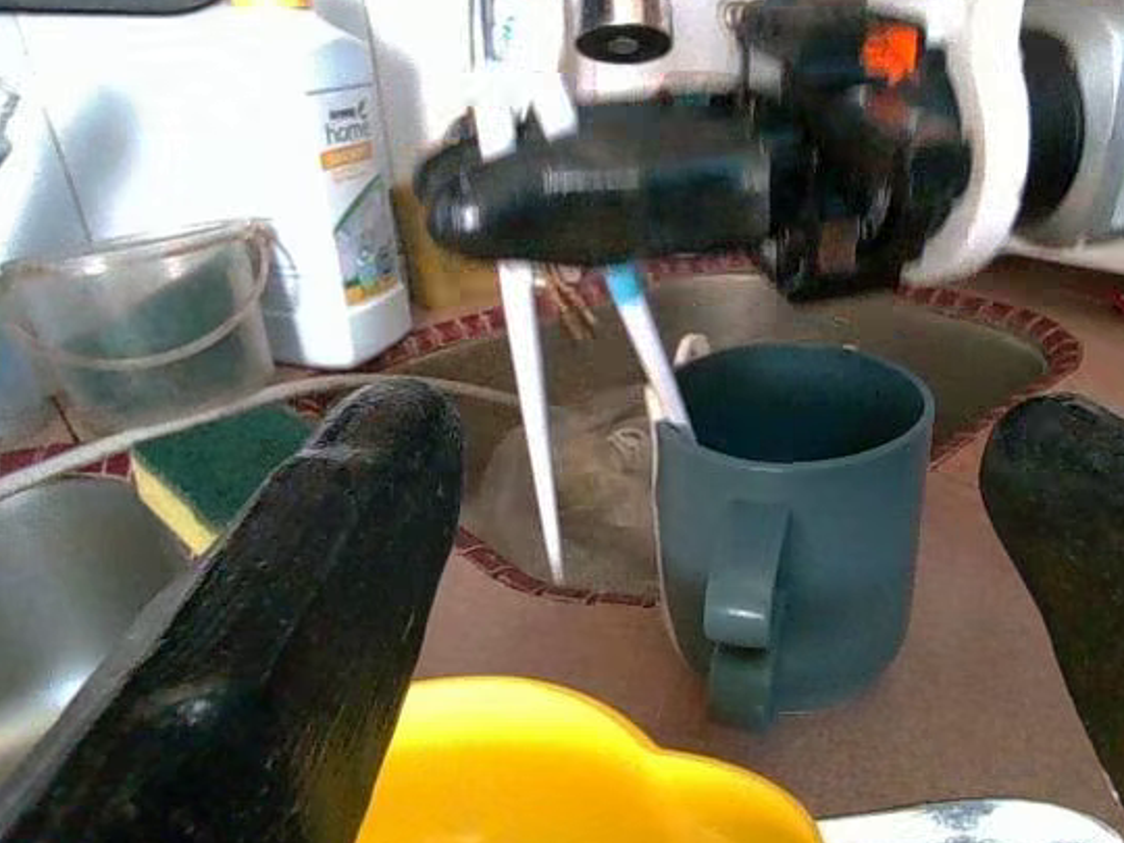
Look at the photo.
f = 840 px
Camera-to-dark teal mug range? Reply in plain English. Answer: I'd estimate 21.2 centimeters.
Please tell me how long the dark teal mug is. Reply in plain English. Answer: around 11.2 centimeters
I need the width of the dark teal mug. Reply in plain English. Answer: About 7.4 centimeters.
